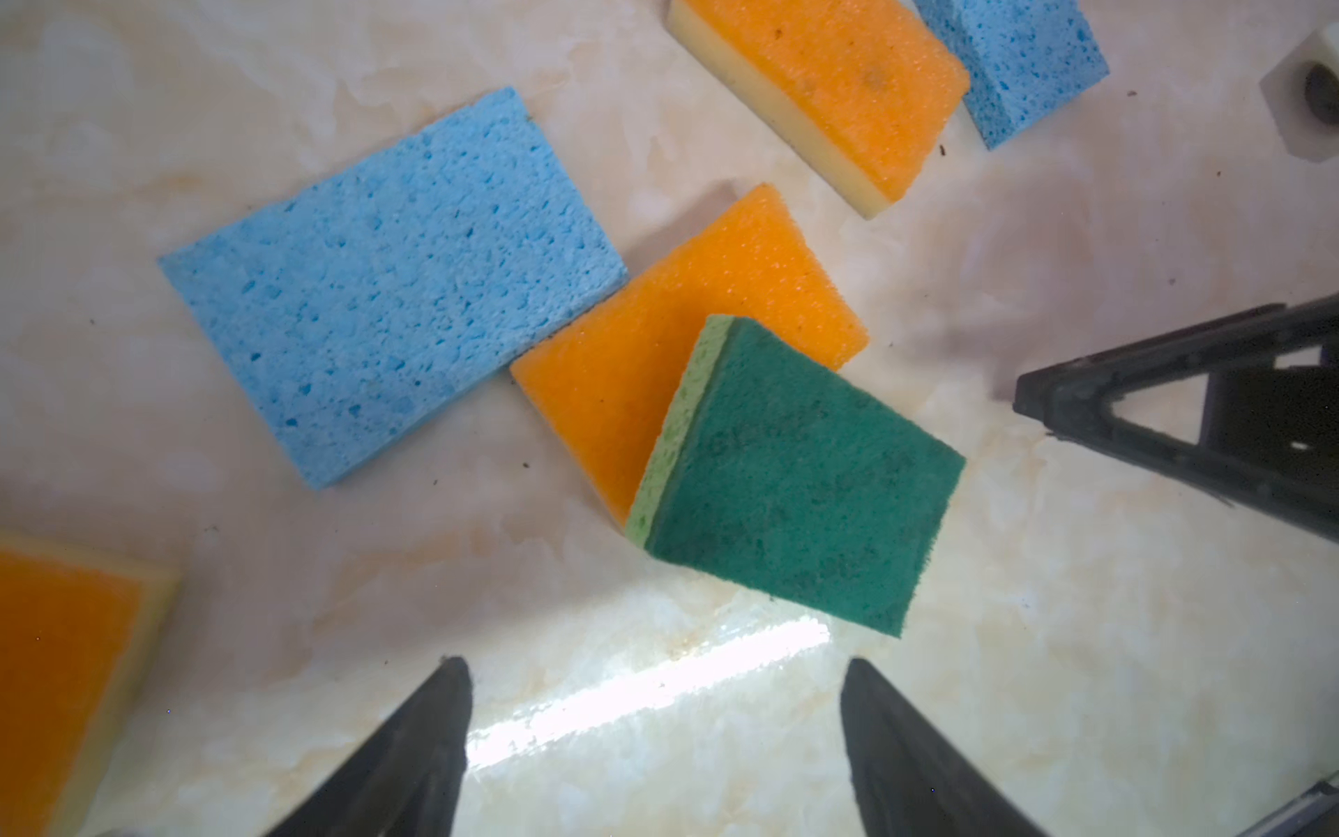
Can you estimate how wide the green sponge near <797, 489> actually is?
About 67 mm.
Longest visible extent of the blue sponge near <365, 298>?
around 116 mm
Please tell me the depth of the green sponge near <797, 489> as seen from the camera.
It's roughly 147 mm from the lens.
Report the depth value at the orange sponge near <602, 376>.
About 154 mm.
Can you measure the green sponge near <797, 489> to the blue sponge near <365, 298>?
It's about 146 mm.
